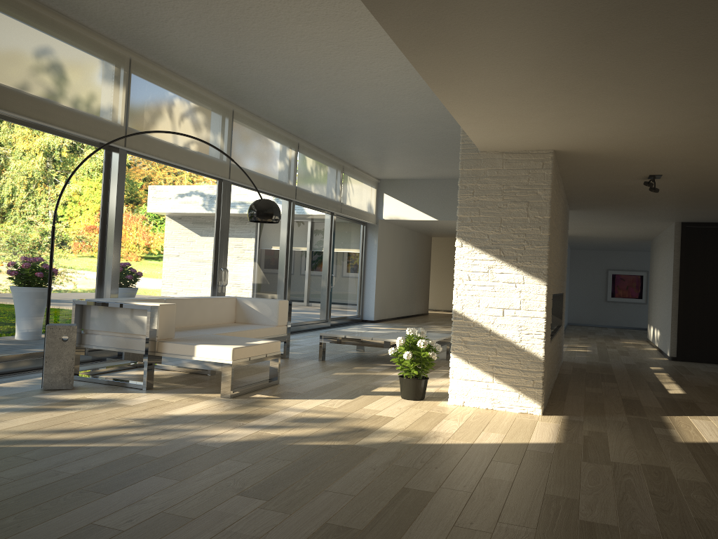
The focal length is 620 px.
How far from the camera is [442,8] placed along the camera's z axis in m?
2.32

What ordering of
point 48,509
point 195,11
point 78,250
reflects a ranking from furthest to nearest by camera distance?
1. point 78,250
2. point 195,11
3. point 48,509

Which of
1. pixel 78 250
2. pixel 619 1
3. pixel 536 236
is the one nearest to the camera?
pixel 619 1

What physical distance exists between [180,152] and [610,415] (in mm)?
5054

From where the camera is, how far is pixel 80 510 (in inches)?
93.0

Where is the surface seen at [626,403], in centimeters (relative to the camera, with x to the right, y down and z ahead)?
(224, 119, 520)

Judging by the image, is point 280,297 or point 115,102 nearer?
point 115,102

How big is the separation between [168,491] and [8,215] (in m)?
3.49

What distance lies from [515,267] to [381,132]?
4.80m

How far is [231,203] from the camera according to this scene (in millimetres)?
8042

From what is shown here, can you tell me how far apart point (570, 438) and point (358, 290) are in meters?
9.32

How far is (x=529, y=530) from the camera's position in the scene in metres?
2.39

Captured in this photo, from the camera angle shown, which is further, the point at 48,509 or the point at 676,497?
the point at 676,497

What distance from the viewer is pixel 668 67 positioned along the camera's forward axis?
2.81 m

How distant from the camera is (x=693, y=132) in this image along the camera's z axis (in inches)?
153

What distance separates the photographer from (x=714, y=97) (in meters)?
3.19

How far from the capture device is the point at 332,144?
10.0 m

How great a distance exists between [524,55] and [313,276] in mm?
8205

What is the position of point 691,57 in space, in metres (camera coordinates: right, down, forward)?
(1.42, -0.88, 2.67)

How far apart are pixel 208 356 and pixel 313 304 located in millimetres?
6123

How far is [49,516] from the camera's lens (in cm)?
229

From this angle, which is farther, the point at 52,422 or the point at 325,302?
the point at 325,302

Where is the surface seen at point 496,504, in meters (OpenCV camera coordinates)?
(0.59, 1.04, 2.65)
